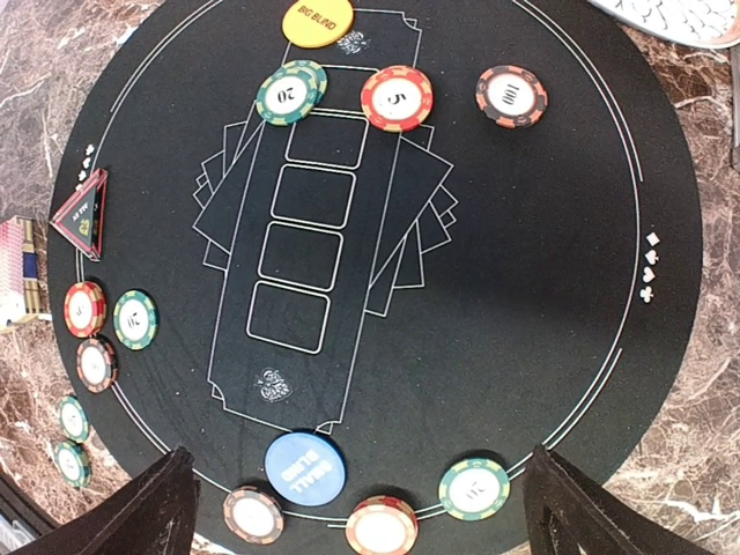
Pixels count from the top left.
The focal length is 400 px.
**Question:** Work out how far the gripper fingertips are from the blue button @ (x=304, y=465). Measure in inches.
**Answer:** approx. 5.3 in

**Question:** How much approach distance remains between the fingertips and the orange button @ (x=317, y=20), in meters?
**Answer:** approx. 0.218 m

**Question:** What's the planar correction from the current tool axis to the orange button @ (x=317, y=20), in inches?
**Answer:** left 1.2 in, up 5.7 in

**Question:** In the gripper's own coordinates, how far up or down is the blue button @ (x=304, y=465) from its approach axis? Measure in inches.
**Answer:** down 4.0 in

